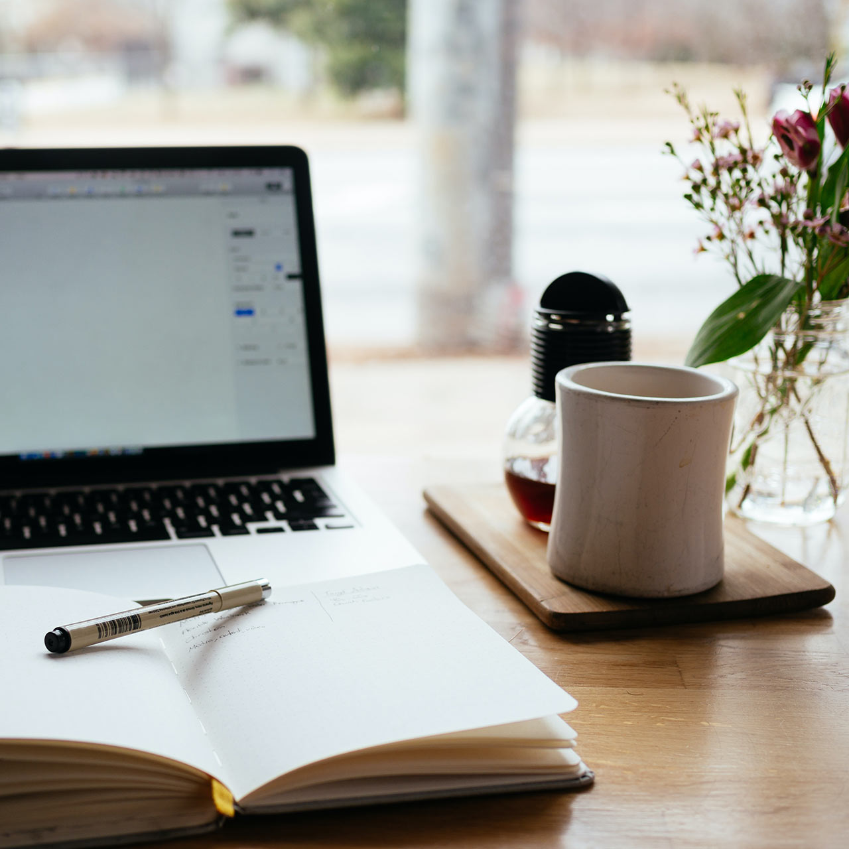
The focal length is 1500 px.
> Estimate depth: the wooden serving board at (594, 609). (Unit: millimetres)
Depth: 744 millimetres.
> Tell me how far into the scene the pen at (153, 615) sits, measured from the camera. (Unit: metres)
Maybe 0.669 metres.
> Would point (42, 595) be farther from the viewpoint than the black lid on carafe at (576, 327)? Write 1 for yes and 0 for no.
0
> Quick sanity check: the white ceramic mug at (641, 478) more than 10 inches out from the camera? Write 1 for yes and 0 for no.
1
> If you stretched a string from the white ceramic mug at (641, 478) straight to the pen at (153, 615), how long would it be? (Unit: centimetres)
They're about 24.3 centimetres apart.
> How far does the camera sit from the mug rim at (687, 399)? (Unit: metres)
The mug rim at (687, 399) sits about 0.729 metres away.
